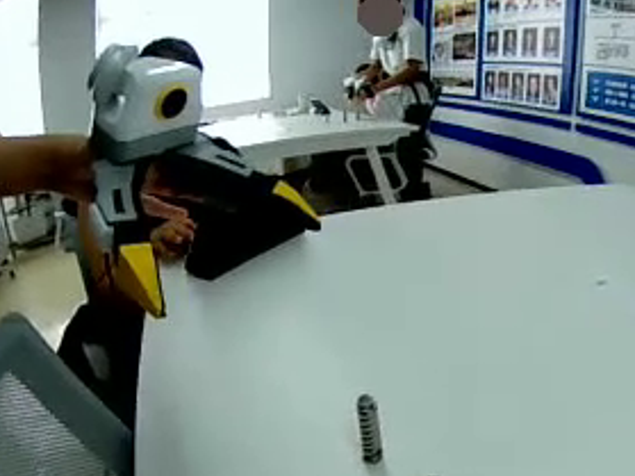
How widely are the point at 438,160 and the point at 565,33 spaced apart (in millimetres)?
2110

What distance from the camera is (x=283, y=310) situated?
59.6 cm

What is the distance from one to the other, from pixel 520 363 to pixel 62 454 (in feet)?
1.426

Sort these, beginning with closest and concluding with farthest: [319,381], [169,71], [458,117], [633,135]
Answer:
[169,71]
[319,381]
[633,135]
[458,117]

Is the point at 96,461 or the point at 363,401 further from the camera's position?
the point at 96,461

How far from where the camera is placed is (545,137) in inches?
119.26

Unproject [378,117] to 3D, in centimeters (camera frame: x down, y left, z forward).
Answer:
(-75.1, -34.4, 291.1)

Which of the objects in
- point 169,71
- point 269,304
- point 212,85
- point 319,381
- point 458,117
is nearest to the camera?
point 169,71

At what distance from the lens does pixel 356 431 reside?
37.0 centimetres

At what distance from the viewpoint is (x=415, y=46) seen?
2690 mm

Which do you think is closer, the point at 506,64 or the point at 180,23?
the point at 506,64

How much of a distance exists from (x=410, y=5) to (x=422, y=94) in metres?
2.404

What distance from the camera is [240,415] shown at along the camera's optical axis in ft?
1.351

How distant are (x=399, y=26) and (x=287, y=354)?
2.490m

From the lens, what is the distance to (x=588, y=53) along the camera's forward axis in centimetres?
247.5

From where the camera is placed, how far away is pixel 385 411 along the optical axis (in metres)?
0.390

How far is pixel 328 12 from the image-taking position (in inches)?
175.45

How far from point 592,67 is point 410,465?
9.535ft

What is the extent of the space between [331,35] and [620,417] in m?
4.729

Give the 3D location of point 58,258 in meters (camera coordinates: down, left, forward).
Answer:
(0.041, 2.325, 3.829)

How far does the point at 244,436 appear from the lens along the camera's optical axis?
0.384m

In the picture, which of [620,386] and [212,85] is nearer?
[620,386]

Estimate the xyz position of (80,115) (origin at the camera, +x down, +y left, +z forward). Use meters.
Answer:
(-1.292, 2.384, 4.245)
